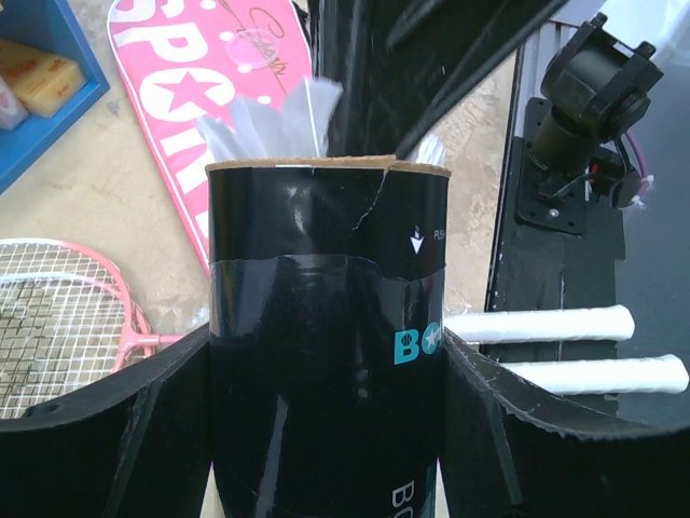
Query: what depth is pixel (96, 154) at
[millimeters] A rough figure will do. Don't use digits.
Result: Four hundred forty-six millimetres
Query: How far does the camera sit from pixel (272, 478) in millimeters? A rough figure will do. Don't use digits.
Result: Ninety-seven millimetres
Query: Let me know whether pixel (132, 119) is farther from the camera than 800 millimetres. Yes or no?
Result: No
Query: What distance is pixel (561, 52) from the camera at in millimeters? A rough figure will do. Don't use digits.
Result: Three hundred seventy-two millimetres
